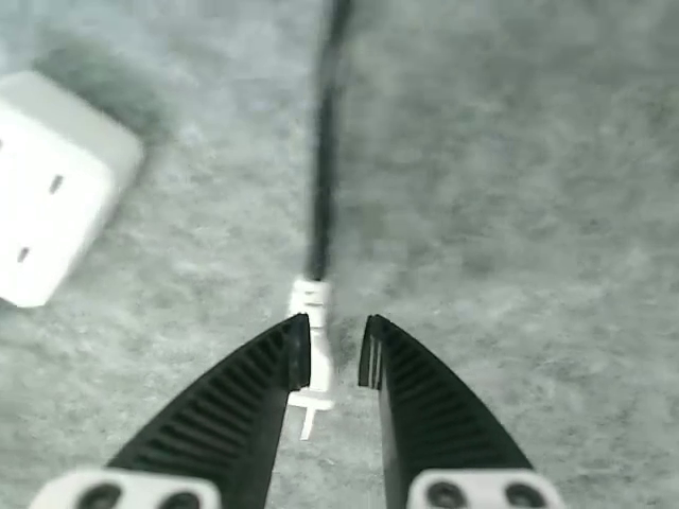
The depth at the nearby outlet socket at (x=53, y=203) is 0.114 m.
The depth of the surface at (x=375, y=448) is 0.178 m.
The depth of the surface at (x=364, y=435) is 0.174 m.
